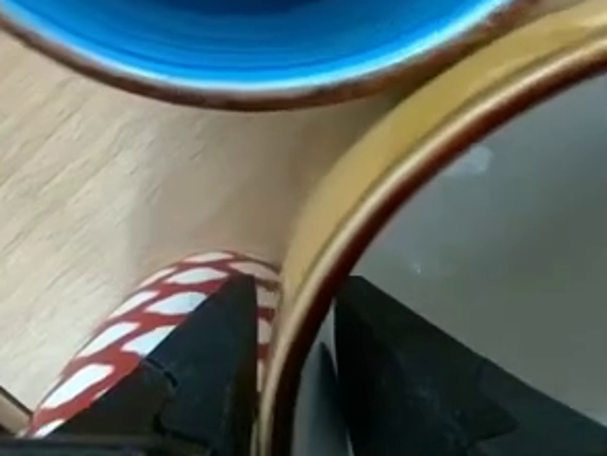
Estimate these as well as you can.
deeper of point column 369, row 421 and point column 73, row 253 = point column 73, row 253
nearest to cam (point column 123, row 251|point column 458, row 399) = point column 458, row 399
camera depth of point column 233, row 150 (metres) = 0.18
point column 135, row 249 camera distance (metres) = 0.19
